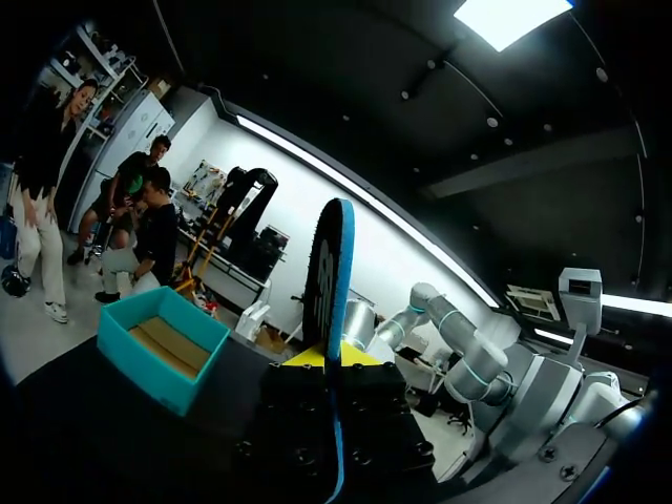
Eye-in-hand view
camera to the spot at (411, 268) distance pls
roughly 3.59 m
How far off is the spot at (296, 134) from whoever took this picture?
roughly 2.73 m
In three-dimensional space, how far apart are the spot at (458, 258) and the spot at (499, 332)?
roughly 2.65 m
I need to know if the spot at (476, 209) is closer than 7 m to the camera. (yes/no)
yes
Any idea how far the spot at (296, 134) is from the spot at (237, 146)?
roughly 1.02 m
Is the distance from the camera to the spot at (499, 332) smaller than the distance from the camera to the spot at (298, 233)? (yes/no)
no
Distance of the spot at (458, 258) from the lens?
roughly 3.27 m
